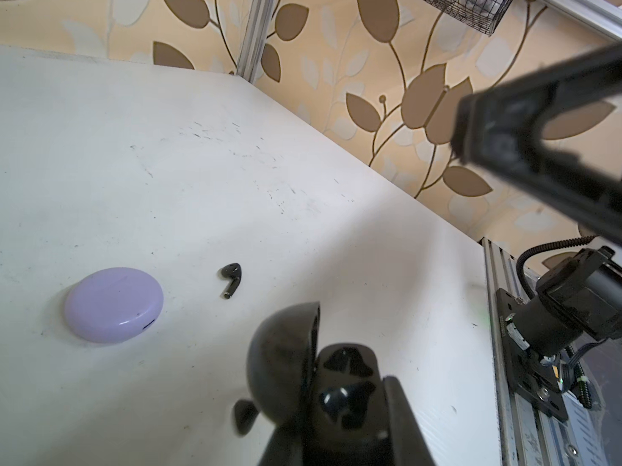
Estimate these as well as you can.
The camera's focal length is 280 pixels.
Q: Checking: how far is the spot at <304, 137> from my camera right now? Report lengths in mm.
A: It's roughly 610 mm from the lens.
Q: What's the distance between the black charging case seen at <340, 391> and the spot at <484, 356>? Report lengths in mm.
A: roughly 331 mm
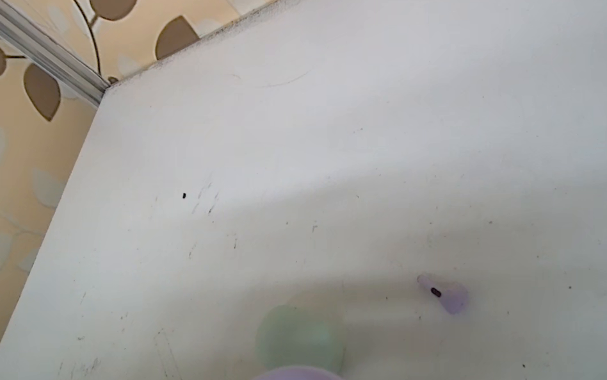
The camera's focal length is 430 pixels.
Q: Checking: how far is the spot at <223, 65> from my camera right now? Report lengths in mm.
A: It's roughly 540 mm from the lens.
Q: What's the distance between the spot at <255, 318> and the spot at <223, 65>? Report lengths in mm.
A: roughly 323 mm
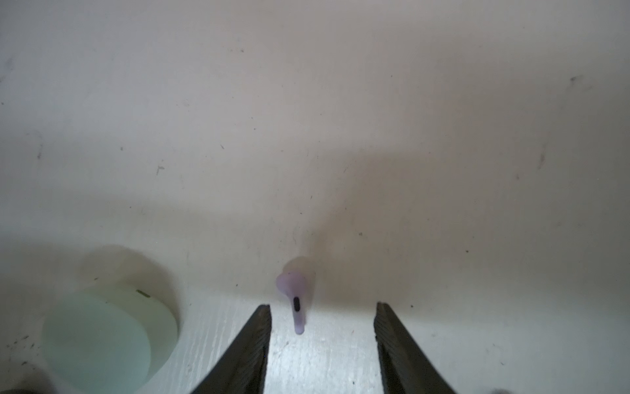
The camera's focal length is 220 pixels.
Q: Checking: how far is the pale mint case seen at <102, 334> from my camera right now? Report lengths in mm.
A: It's roughly 107 mm from the lens.
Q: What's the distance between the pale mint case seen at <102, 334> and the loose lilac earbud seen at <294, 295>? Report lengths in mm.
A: roughly 93 mm
